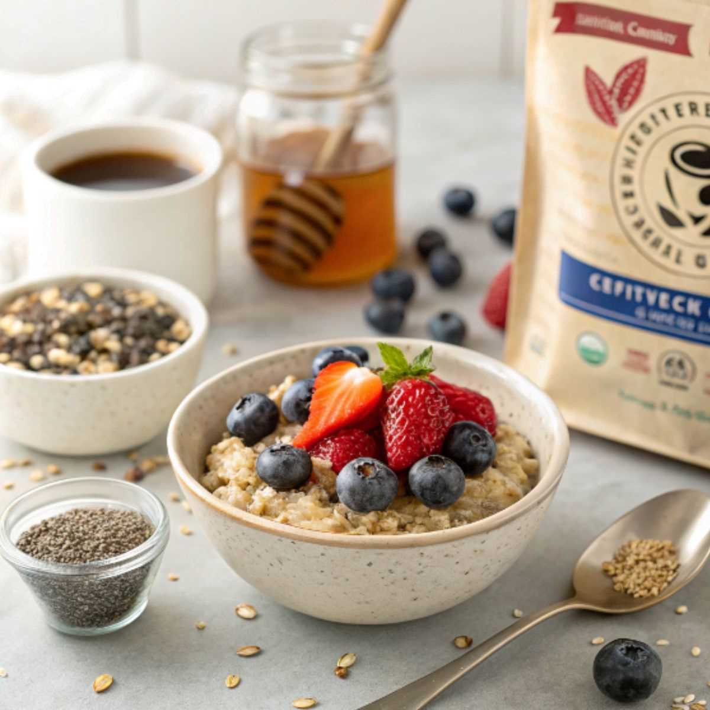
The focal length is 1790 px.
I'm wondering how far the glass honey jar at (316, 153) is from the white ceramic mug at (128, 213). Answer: 9.6 centimeters.
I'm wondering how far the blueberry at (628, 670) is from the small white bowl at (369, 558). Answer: 8.4 centimeters.
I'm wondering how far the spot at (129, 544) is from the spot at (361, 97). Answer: 27.8 centimeters.
